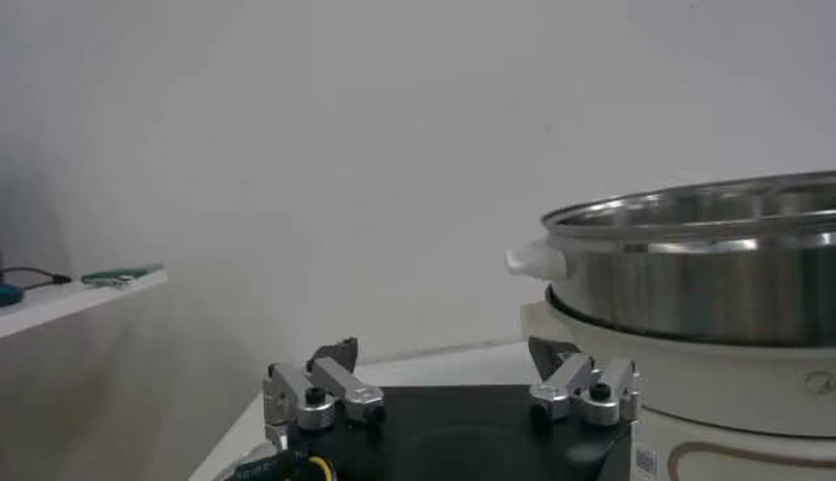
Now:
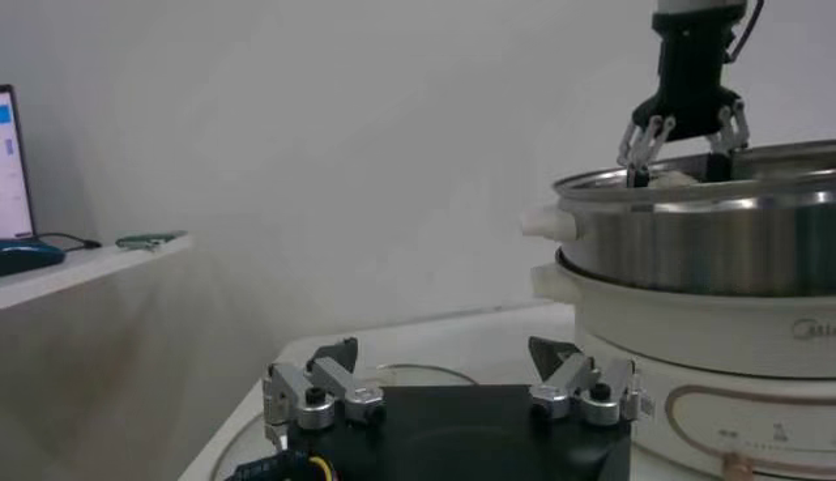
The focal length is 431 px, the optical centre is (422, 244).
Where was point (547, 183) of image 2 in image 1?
[536, 217]
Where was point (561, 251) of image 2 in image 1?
[550, 290]
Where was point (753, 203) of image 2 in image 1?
[754, 244]
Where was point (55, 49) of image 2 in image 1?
[33, 78]
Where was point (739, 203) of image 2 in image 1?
[740, 244]
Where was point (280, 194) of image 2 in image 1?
[262, 225]
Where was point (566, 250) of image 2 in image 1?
[556, 289]
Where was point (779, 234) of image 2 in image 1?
[784, 279]
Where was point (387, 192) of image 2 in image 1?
[373, 224]
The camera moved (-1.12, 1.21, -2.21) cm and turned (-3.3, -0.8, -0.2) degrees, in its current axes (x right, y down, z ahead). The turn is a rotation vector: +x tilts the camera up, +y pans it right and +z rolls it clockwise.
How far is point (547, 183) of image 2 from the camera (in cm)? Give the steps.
In image 1: (536, 217)
Lens distortion: small
Corrected for the turn = (536, 217) rotated by (3.3, 0.8, 0.2) degrees = (543, 192)
Parallax in y = 192 - 183 = 9 px, too small to triangulate
Depth ≈ 68.1 cm
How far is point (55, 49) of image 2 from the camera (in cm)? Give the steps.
In image 1: (33, 78)
Lens distortion: small
Corrected for the turn = (33, 78) rotated by (3.3, 0.8, 0.2) degrees = (35, 50)
Parallax in x = 35 - 55 = -20 px
Pixels from centre = 35 - 422 = -387 px
Depth = (focal length × move right - pixels from centre × move ahead) / parallax = (431 × (-1.12) - (-387) × (-2.21)) / (-20) = (-482.72 - 855.27) / (-20) = -1337.99 / (-20) = 66.9 cm
